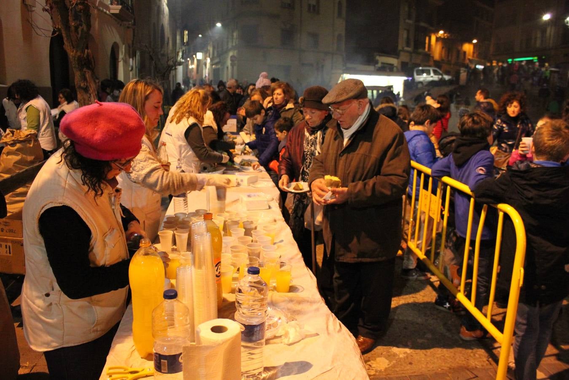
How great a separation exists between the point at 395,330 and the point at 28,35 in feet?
33.3

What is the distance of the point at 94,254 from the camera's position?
5.93ft

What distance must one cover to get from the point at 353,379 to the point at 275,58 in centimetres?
3656

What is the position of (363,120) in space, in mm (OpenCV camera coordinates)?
(606, -531, 3209)

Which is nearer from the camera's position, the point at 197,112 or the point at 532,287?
the point at 532,287

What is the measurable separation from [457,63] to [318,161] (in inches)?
2191

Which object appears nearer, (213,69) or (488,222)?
(488,222)

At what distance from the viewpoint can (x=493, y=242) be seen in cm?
349

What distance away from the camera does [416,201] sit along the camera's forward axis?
195 inches

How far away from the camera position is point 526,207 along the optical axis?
9.46 ft

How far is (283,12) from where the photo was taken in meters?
35.9

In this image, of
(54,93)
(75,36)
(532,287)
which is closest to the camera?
(532,287)

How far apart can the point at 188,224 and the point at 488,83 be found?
32.3 m

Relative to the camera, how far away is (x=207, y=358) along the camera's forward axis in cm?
120

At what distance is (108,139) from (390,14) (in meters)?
46.4

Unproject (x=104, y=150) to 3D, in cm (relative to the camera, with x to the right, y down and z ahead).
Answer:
(-73, -16, 169)

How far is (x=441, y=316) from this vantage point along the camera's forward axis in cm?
419

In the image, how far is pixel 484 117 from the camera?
144 inches

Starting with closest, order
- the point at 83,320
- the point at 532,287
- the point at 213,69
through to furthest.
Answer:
1. the point at 83,320
2. the point at 532,287
3. the point at 213,69

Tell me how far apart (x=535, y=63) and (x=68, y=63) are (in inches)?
1062

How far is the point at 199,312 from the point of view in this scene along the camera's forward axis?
1.58m

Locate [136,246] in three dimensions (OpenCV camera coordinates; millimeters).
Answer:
(-744, 282, 2102)

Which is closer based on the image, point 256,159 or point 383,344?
point 383,344
